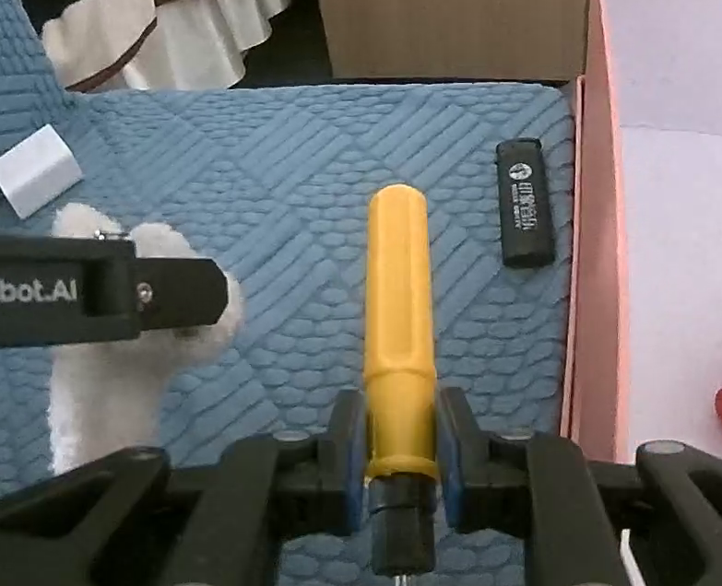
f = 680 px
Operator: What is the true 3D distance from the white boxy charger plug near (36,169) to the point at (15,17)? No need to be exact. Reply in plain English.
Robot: That's roughly 0.12 meters.
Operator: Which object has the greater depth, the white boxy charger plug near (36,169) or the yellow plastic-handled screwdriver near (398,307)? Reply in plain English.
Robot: The white boxy charger plug is deeper.
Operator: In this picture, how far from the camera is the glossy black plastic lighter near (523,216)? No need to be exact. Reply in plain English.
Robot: It's 0.32 meters away.
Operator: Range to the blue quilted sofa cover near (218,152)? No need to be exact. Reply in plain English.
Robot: Around 0.40 meters.
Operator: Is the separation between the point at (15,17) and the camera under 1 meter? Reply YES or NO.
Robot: YES
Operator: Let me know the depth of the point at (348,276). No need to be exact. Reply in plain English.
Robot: That's 0.32 meters.
